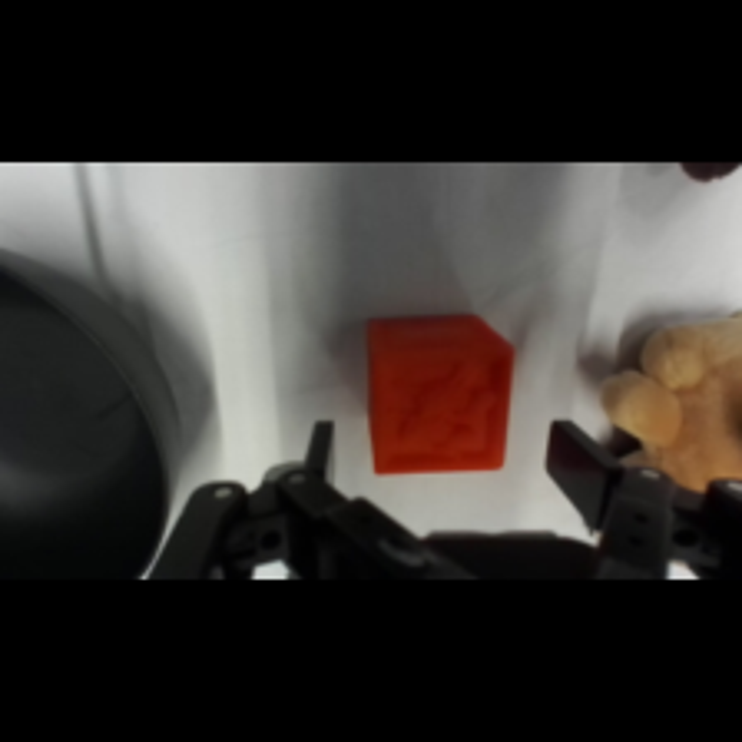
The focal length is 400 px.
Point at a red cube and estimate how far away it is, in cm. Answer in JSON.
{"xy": [438, 395], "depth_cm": 15.9}
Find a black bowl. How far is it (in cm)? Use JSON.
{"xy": [84, 415], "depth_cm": 21.0}
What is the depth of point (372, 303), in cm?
19.7
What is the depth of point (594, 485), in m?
0.12
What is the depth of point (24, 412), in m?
0.21
